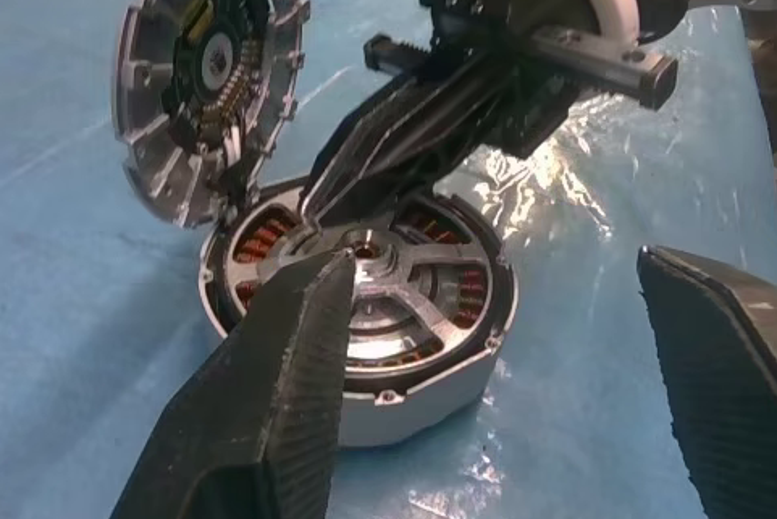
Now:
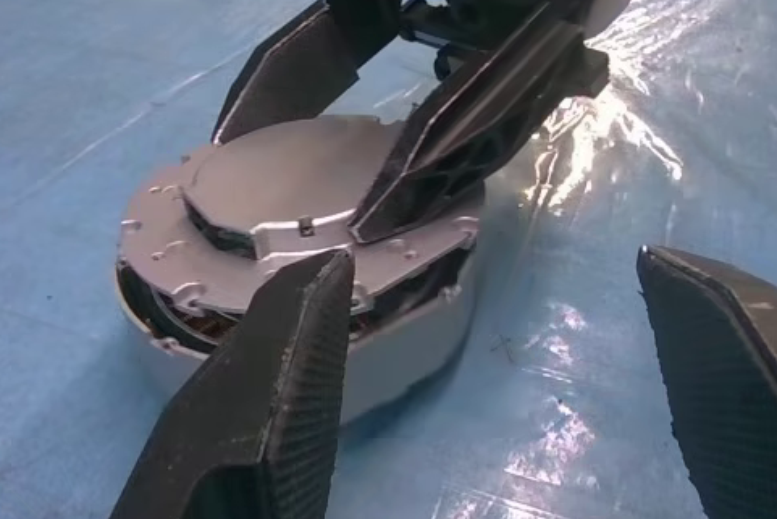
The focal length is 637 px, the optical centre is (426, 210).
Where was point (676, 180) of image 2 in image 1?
[606, 243]
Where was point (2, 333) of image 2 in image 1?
out of view
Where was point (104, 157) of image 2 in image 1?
[63, 164]
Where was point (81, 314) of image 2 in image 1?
[36, 328]
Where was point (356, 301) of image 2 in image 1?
hidden
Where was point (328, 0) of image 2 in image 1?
moved
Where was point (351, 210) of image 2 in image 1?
moved
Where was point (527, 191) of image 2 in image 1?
hidden
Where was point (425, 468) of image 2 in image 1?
[359, 503]
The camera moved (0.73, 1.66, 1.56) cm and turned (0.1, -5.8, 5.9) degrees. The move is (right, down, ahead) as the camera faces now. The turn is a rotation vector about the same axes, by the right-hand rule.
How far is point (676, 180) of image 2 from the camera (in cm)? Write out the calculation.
In image 1: (606, 243)
Lens distortion: small
Corrected for the turn = (606, 243) rotated by (-0.1, 5.8, -5.9) degrees = (680, 223)
Disparity in y = 223 − 180 = 43 px
Pixels from centre = 223 − 210 = 13 px
Depth = (focal length × move down − pixels from centre × move ahead) ÷ disparity = (637 × 1.66 − 13 × 1.56) ÷ 43 = (1057.42 − 20.28) ÷ 43 = 1037.14 ÷ 43 = 24.1 cm
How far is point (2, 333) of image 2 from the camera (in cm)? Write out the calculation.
In image 1: out of view, so can't triangulate
Depth ≈ 18.1 cm
